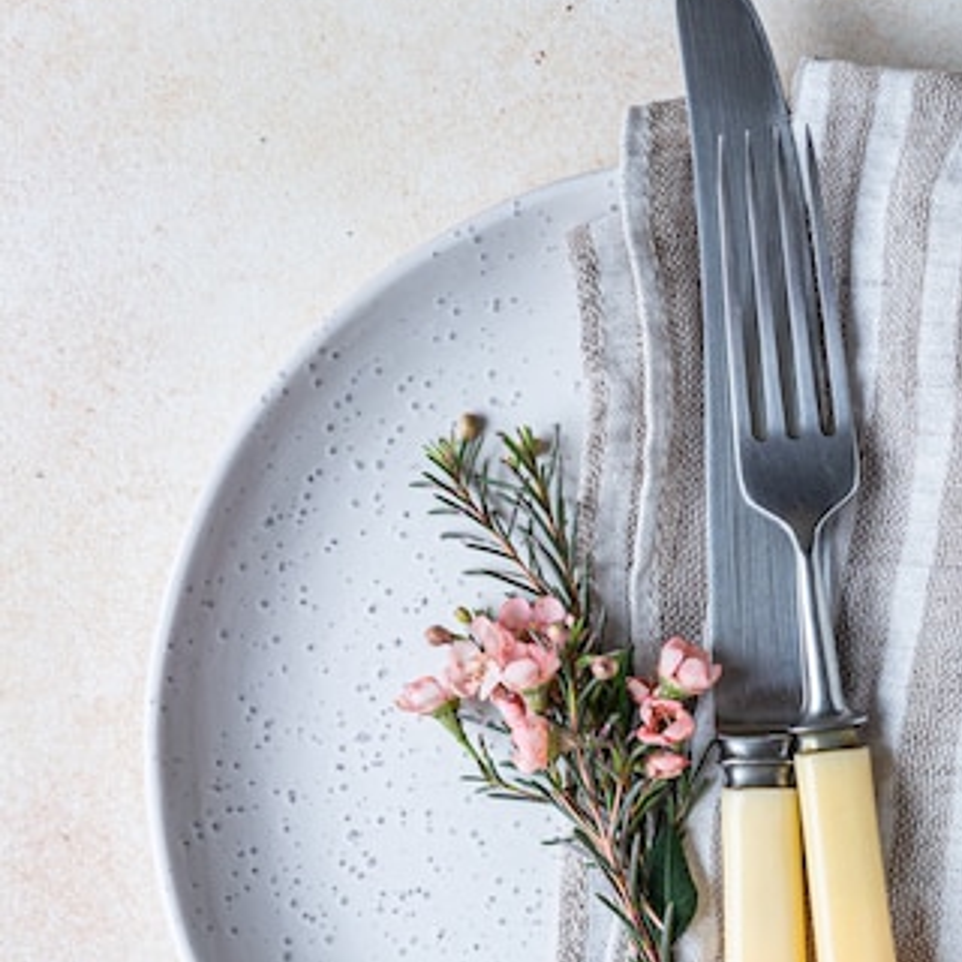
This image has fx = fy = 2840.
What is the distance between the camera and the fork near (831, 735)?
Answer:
517 mm.
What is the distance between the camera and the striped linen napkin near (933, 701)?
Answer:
528 mm.
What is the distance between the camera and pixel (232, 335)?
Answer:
581 mm.
